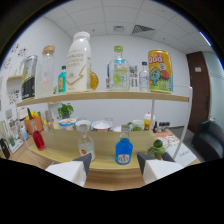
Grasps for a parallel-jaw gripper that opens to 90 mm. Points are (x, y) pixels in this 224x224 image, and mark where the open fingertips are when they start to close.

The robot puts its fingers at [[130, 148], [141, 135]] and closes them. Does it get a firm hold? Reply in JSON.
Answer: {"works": false, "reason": "misses"}

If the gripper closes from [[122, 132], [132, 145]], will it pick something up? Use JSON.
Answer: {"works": true}

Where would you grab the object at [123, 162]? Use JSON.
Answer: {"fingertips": [[116, 134], [135, 143]]}

